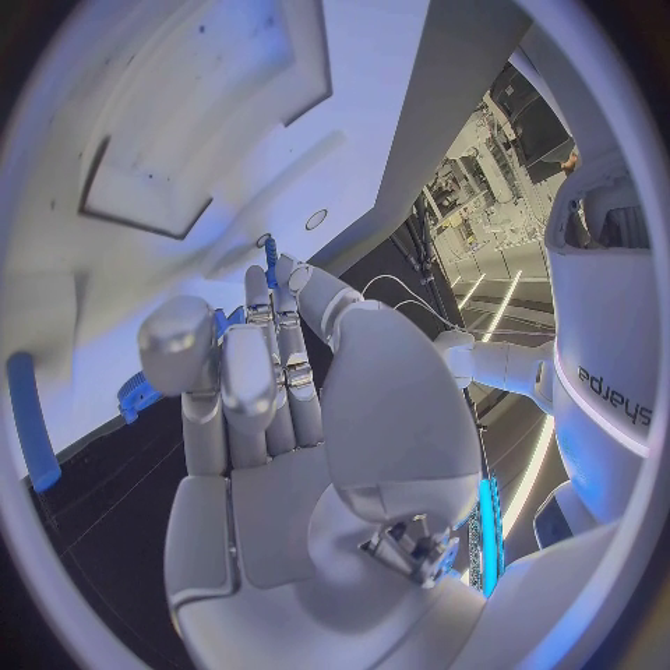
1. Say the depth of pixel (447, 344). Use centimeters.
40.4 centimeters.
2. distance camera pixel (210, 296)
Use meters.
0.130 meters.
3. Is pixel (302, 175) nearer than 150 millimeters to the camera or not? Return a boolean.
True
